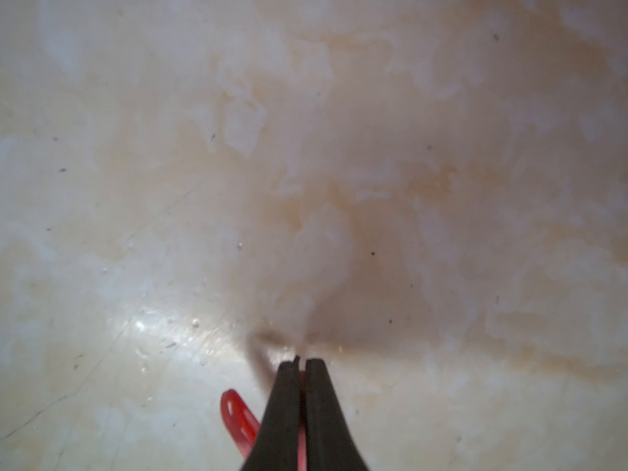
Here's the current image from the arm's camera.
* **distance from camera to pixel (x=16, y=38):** 8.3 cm
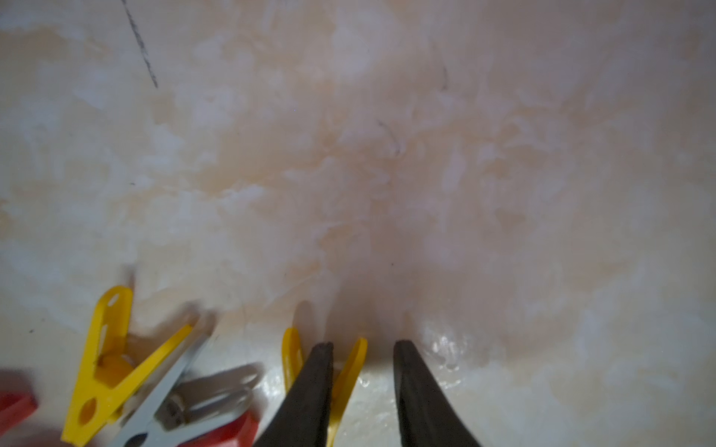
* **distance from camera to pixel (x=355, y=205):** 9.9 cm
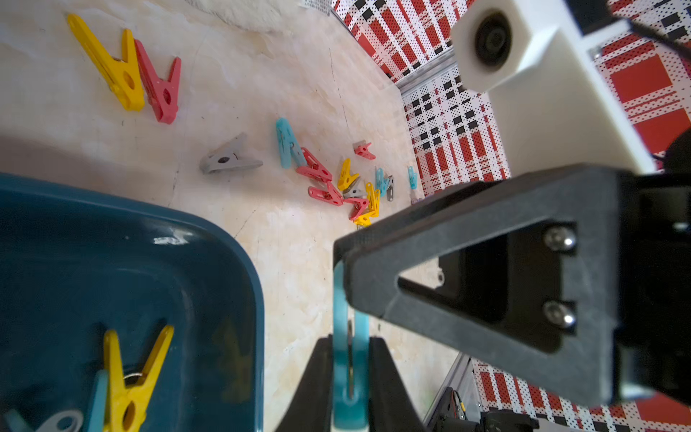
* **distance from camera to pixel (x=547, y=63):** 9.1 cm
